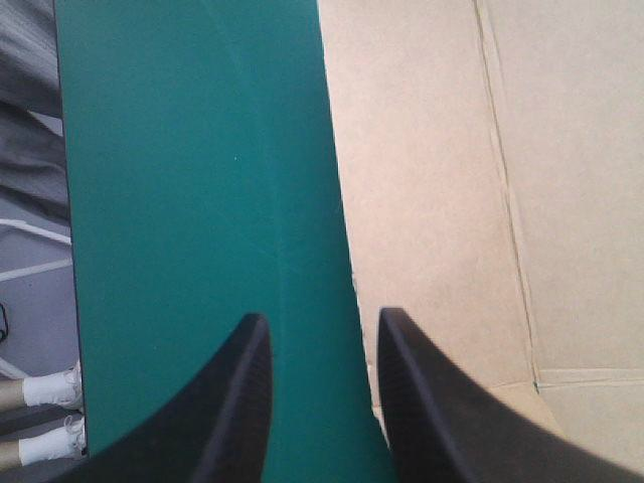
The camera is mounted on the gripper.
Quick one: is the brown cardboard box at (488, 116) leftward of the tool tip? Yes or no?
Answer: No.
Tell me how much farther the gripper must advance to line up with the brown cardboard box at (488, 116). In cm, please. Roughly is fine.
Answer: Approx. 23cm.
